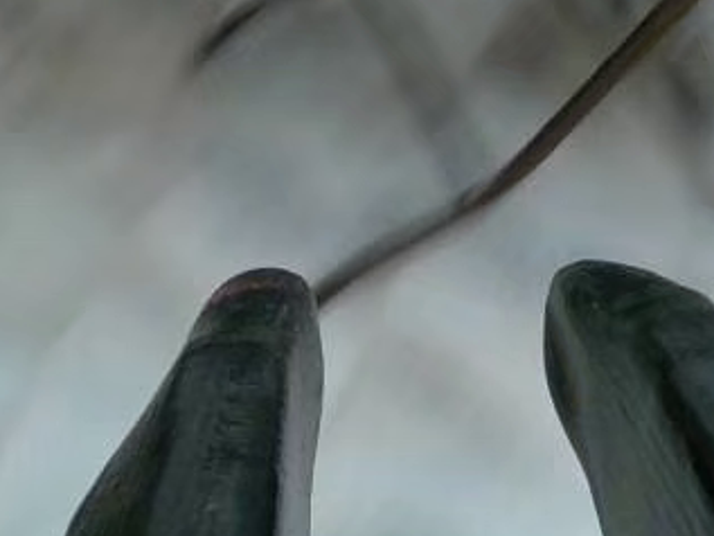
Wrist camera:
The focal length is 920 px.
Question: Between the spot at (449, 338) and the spot at (79, 323), what's the distance?
[1] 33.5 cm
[2] 16.8 cm
Answer: 1

Question: depth of the spot at (199, 140)
[1] 91.3 cm
[2] 43.7 cm
Answer: 1

Question: The spot at (199, 140) from the spot at (712, 172), distance?
[1] 23.4 cm
[2] 15.6 cm
[3] 53.0 cm
[4] 35.3 cm
Answer: 3

